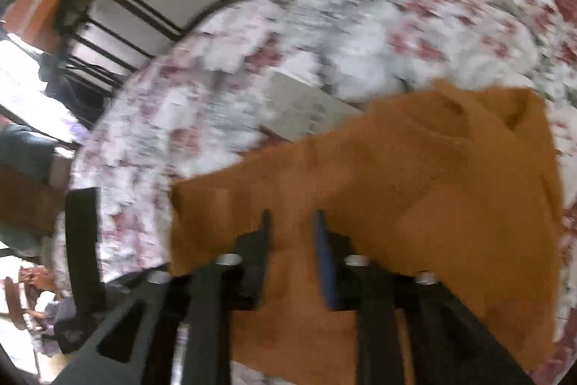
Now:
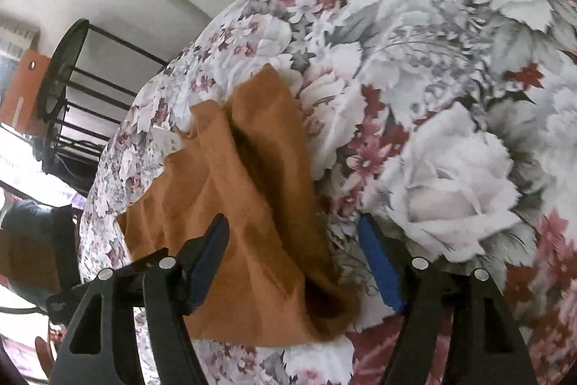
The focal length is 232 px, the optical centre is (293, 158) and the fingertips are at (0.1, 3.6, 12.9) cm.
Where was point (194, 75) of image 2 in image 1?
[399, 29]
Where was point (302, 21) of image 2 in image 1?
[551, 59]
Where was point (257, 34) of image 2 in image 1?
[513, 40]
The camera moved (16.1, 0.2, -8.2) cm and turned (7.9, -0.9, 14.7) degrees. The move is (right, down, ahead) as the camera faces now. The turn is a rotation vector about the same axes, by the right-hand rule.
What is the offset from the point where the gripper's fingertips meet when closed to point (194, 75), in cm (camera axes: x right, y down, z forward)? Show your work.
In image 1: (399, 29)
Lens distortion: too large to triangulate
Depth ≈ 23.0 cm
Right of the camera ≈ -11.0 cm
Down from the camera ≈ -9.2 cm
From the fingertips = (right, down, depth) − fingertips = (-11.0, -9.2, 23.0) − (0.1, 3.6, 12.9) = (-11.1, -12.8, 10.1) cm
Between the fingers? no
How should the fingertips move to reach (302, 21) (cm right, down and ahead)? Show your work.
In image 1: (551, 59)
Lens distortion: too large to triangulate
Depth ≈ 16.3 cm
Right of the camera ≈ 0.8 cm
Down from the camera ≈ -11.0 cm
From the fingertips = (right, down, depth) − fingertips = (0.8, -11.0, 16.3) − (0.1, 3.6, 12.9) = (0.7, -14.6, 3.4) cm
Between the fingers? no
